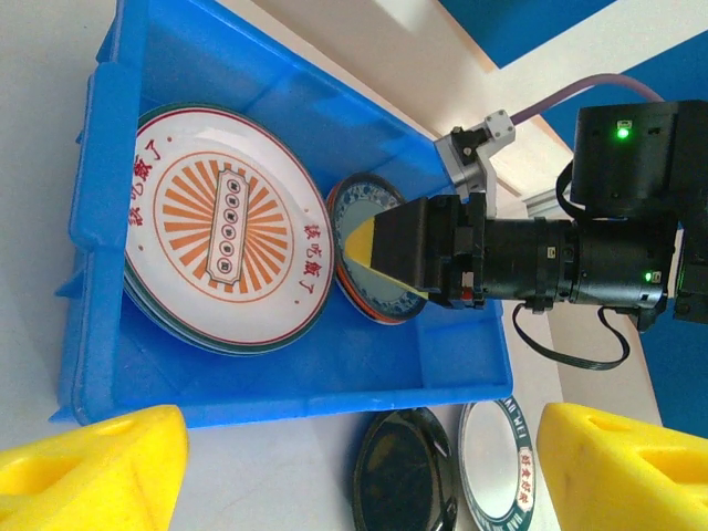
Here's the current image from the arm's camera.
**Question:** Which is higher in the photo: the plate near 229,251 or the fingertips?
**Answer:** The plate near 229,251 is higher in the photo.

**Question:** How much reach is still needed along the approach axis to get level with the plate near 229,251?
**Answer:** 209 mm ahead.

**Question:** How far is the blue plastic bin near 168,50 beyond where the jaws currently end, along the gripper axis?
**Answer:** Roughly 233 mm.

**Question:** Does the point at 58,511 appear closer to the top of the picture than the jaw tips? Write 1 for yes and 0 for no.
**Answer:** 0.

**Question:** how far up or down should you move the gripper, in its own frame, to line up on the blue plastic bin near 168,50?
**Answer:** It's 76 mm up in the gripper's frame.

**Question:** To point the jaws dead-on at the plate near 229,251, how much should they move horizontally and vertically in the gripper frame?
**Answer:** Shift 91 mm left and 52 mm down.

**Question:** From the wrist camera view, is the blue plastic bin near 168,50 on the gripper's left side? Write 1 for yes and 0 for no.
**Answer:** 1

